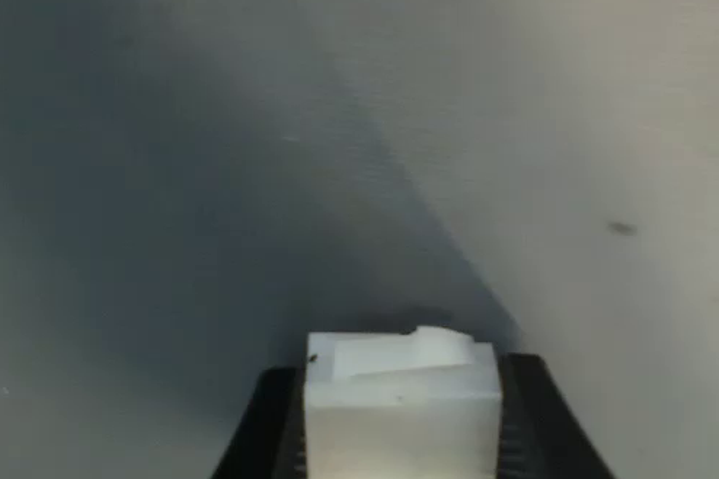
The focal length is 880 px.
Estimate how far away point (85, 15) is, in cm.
9.7
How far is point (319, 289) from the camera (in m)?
0.116
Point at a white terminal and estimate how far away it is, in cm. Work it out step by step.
Position in the image: (402, 408)
Edges: (305, 434), (499, 426)
Size in the image = sqrt((499 - 305)^2 + (434 - 426)^2) = 194 px
True size ≈ 2.4 cm
Depth = focal length * true size / size in the image = 880 * 2.4 / 194 = 10.9 cm
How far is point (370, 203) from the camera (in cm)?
11.0
